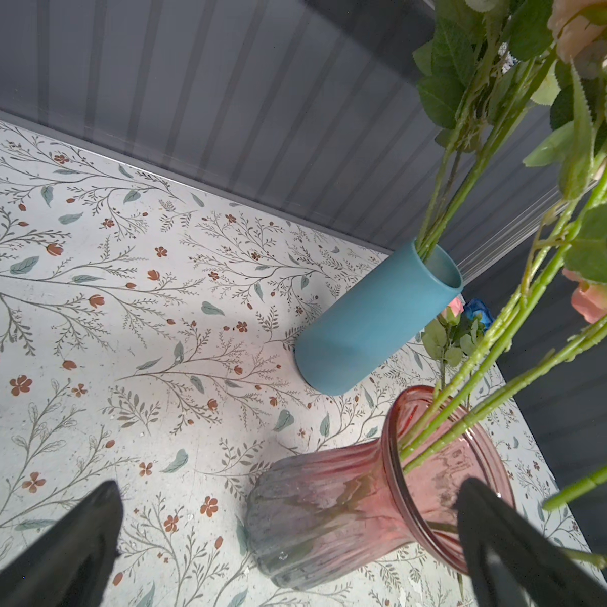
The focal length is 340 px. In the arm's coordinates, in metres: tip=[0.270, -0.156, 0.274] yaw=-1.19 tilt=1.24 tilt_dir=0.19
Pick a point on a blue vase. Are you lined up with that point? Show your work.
Blue vase: at (385, 310)
Going straight down, the gripper lands at: (127, 578)
Offset right in the picture ≈ 0.169 m
Offset up in the picture ≈ 0.206 m
Picture right, in the arm's axes = (cos(yaw), sin(yaw)) = (cos(-1.19), sin(-1.19)) = (0.372, -0.928)
Picture up, in the arm's axes = (-sin(yaw), cos(yaw)) = (0.928, 0.372)
Move = offset right · picture right + offset up · picture up = 0.169 · (0.372, -0.928) + 0.206 · (0.928, 0.372) = (0.254, -0.080) m
New position = tip + move = (0.270, -0.156) + (0.254, -0.080) = (0.524, -0.236) m
Length of the move = √(0.254² + (-0.080)²) = 0.266 m
Lined up (within 0.02 m)? 0.266 ≥ 0.02, so no
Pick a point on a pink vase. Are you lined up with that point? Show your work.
Pink vase: at (337, 509)
Going straight down, the gripper lands at: (127, 578)
Offset right in the picture ≈ 0.114 m
Offset up in the picture ≈ 0.034 m
Picture right, in the arm's axes = (cos(yaw), sin(yaw)) = (cos(-1.19), sin(-1.19)) = (0.372, -0.928)
Picture up, in the arm's axes = (-sin(yaw), cos(yaw)) = (0.928, 0.372)
Move = offset right · picture right + offset up · picture up = 0.114 · (0.372, -0.928) + 0.034 · (0.928, 0.372) = (0.074, -0.093) m
New position = tip + move = (0.270, -0.156) + (0.074, -0.093) = (0.344, -0.249) m
Length of the move = √(0.074² + (-0.093)²) = 0.119 m
Lined up (within 0.02 m)? 0.119 ≥ 0.02, so no
